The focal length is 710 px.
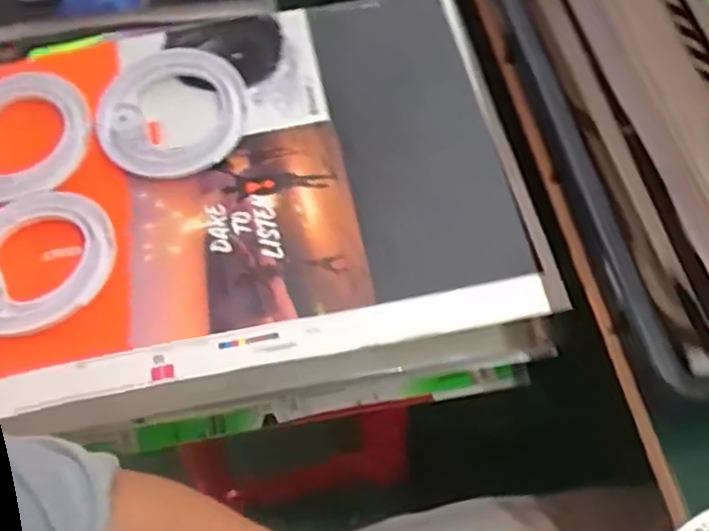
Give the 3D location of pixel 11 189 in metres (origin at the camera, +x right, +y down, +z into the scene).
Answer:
(-0.285, -0.063, 0.592)

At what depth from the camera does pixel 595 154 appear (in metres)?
0.532

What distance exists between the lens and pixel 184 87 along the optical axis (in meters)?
0.651

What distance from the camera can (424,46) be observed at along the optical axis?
2.264 ft

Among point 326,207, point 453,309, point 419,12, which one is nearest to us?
point 453,309

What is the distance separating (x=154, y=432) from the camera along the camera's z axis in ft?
2.150

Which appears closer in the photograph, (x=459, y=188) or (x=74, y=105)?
(x=74, y=105)

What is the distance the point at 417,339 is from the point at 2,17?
3.606ft

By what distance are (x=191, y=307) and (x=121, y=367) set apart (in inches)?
2.72

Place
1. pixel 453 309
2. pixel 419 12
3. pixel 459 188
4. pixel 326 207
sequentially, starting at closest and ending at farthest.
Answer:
pixel 453 309 → pixel 326 207 → pixel 419 12 → pixel 459 188

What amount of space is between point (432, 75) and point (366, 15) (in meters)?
0.086

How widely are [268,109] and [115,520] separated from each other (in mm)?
381

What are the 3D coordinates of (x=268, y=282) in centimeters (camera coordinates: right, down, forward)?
(-6.8, 1.4, 55.9)

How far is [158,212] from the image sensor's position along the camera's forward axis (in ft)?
1.956

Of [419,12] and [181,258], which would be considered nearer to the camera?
[181,258]

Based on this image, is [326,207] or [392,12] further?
[392,12]

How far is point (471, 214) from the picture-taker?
30.77 inches

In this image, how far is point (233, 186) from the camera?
24.06 inches

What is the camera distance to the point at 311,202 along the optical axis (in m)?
0.602

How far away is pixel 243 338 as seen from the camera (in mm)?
531

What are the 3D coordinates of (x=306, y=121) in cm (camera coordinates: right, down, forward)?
(-4.3, -12.9, 63.8)

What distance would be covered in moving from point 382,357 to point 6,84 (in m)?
0.402

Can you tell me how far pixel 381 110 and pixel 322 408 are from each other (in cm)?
31.2
